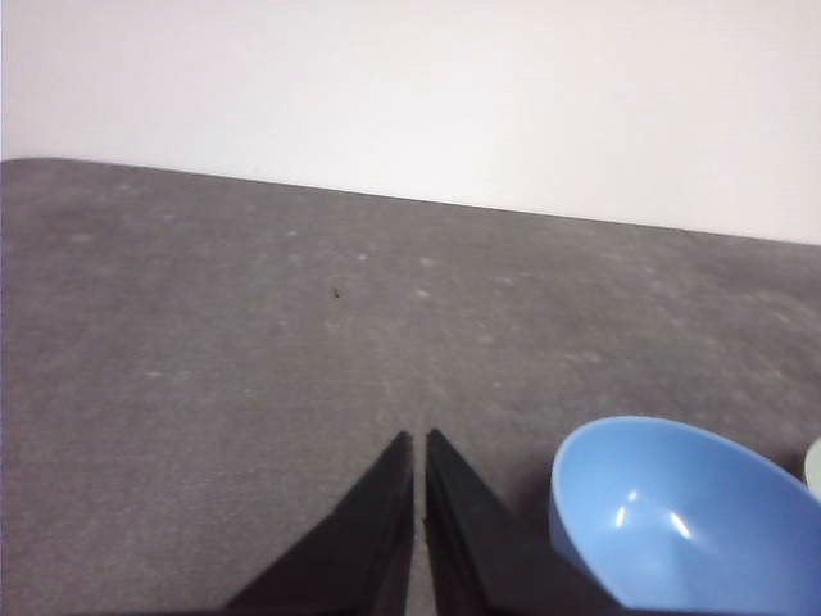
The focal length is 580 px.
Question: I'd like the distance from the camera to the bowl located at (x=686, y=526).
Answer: 12.2 in

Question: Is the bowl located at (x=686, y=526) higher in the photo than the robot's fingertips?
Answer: No

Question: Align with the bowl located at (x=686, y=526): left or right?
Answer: Right

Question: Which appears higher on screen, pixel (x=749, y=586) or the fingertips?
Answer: The fingertips

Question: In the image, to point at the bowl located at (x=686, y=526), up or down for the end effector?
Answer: Down

